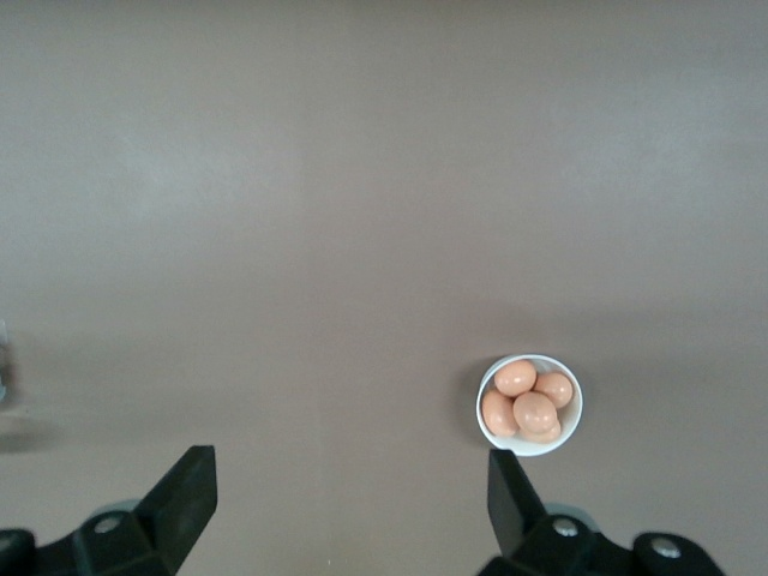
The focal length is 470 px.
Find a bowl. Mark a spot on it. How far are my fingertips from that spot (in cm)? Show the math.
Where the fingertips would meet: pixel (356, 459), depth ≈ 16.4 cm
Bowl: pixel (569, 414), depth ≈ 51.6 cm
Ahead = object depth − fingertip depth = 51.6 − 16.4 = 35.2 cm
Right of the fingertips ≈ 21.5 cm
Down from the fingertips ≈ 8.0 cm
Distance = √(ahead² + right² + down²) = √(35.2² + 21.5² + 8.0²) = 42.0 cm
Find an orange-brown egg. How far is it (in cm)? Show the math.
Pixel: (553, 384)
Opposite edges: (540, 375), (570, 398)
Size in the image = √((570 − 540)² + (398 − 375)²) = 38 px
Physical size ≈ 4.0 cm
Distance = focal length × physical size / size in the image = 470 × 4.0 / 38 = 49.5 cm
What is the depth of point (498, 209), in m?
0.525
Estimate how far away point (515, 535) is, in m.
0.118
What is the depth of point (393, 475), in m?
0.572
